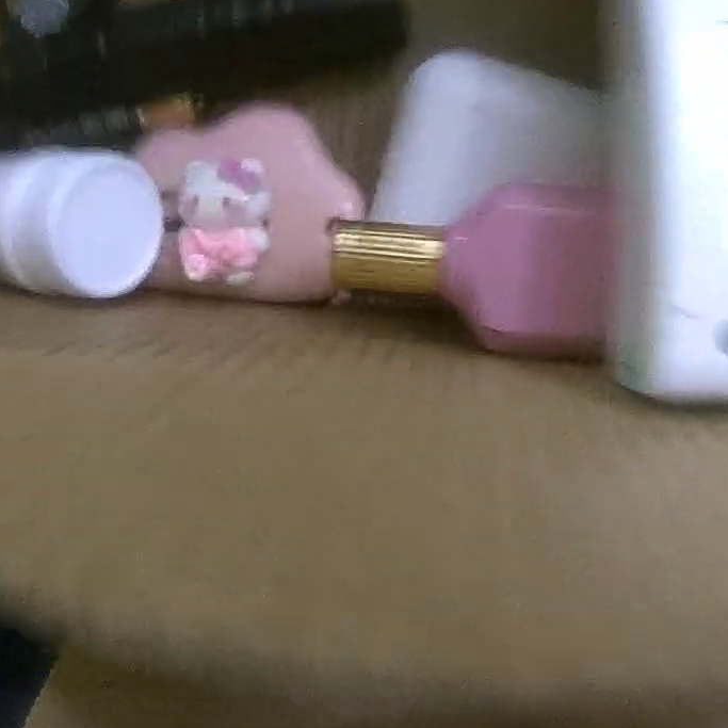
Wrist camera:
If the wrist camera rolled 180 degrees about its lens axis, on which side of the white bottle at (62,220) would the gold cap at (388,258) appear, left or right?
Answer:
left
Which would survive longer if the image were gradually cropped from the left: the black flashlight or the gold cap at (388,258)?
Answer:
the gold cap
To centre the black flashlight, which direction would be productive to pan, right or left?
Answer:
left
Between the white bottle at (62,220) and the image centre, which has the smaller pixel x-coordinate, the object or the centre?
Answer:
the object
